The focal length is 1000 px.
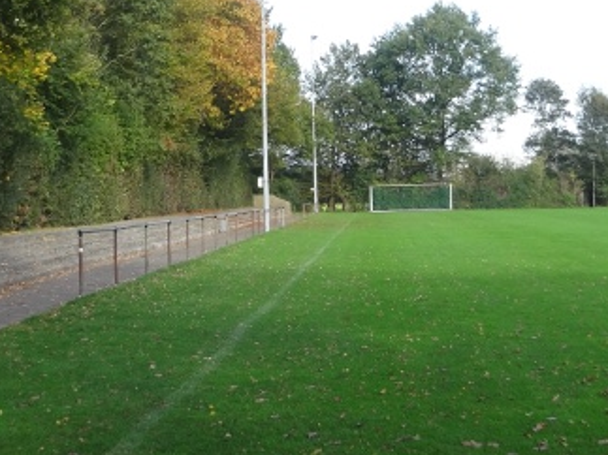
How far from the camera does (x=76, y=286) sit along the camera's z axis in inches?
723

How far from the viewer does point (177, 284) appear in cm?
1817

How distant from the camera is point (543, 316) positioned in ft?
43.0

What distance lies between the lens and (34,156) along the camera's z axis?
28269mm

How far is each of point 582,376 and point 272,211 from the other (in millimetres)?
37791

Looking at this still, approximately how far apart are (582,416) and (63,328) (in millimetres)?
7201

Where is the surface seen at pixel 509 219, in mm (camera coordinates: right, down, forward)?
(10835, -471, 53491)

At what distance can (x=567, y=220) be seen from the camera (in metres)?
48.8

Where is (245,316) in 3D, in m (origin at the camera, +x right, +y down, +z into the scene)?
(-0.80, 1.21, 13.53)

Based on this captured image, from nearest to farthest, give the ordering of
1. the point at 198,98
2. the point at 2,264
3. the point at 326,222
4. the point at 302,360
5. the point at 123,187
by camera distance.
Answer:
1. the point at 302,360
2. the point at 2,264
3. the point at 123,187
4. the point at 198,98
5. the point at 326,222

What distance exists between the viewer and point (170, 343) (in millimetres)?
11242

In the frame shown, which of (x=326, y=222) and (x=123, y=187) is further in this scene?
(x=326, y=222)

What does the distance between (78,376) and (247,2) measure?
3997 centimetres

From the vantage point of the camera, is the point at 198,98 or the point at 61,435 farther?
the point at 198,98

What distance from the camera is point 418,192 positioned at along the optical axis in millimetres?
76278

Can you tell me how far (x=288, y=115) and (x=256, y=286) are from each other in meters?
41.5

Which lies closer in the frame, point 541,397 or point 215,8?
point 541,397

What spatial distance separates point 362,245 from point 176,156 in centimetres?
1713

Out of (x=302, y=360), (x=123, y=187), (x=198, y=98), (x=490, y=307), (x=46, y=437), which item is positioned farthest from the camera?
(x=198, y=98)

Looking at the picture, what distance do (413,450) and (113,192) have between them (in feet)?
99.5

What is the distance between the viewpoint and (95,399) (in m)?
8.25

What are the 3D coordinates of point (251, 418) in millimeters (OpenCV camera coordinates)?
(-403, 1433, 7493)

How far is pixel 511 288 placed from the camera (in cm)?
1677
